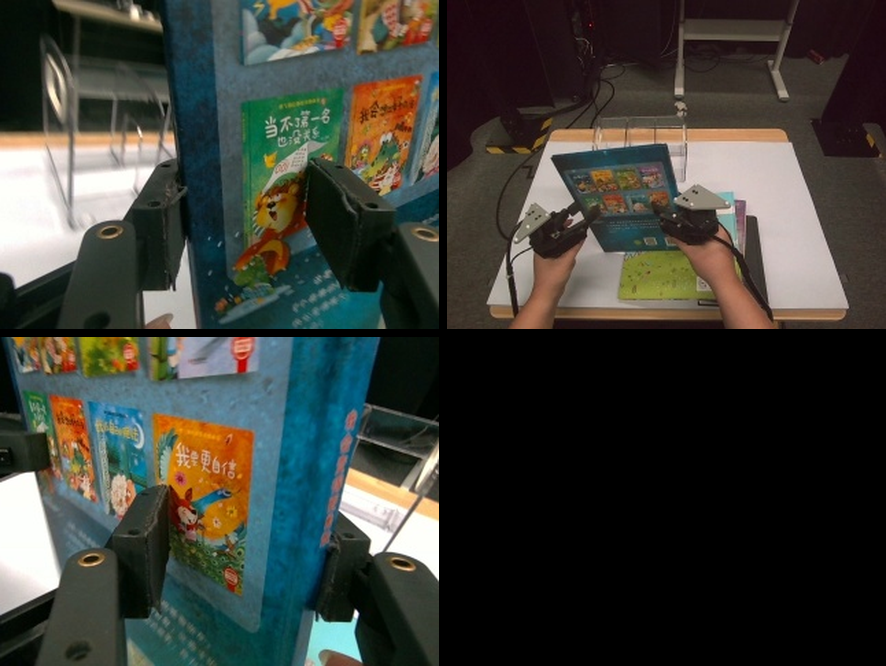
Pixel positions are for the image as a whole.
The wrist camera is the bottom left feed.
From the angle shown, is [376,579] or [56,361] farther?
[56,361]

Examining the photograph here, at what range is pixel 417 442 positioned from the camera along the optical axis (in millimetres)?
337

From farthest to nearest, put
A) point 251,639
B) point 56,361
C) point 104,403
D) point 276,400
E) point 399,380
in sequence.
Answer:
point 399,380 → point 56,361 → point 104,403 → point 251,639 → point 276,400

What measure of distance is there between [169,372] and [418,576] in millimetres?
78

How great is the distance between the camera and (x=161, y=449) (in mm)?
92

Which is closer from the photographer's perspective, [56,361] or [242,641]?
[242,641]

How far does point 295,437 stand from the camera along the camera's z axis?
0.205 feet

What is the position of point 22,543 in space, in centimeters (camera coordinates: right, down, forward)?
(-22.4, 4.8, 32.3)

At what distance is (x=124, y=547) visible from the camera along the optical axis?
0.07 meters

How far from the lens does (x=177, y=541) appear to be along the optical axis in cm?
9.8

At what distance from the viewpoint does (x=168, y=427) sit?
0.09m

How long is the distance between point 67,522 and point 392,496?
431mm

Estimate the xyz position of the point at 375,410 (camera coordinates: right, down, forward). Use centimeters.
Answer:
(17.8, -10.4, 35.0)

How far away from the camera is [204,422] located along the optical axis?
0.08m

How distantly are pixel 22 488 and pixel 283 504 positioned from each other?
0.44 m

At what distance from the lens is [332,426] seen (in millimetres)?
59
